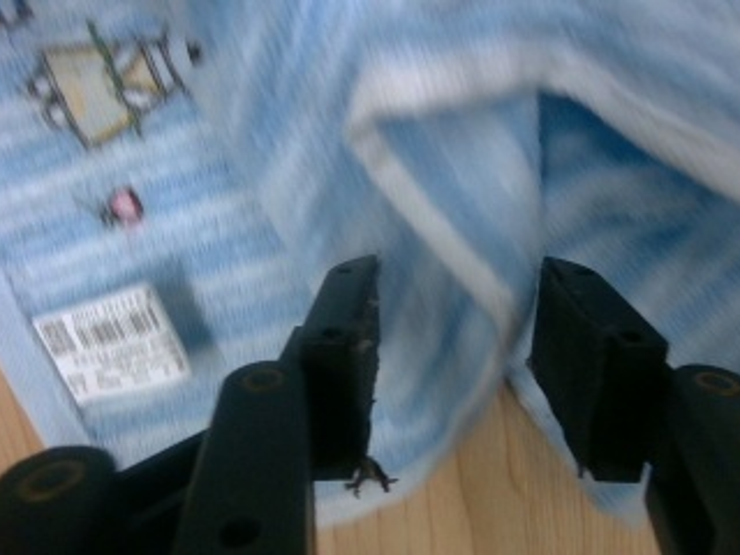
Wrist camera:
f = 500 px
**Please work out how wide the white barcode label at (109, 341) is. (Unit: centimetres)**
About 3.5cm.

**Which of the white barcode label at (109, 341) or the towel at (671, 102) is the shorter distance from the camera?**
The towel, it seems.

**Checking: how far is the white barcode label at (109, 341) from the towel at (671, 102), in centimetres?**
I'd say 15.1cm.

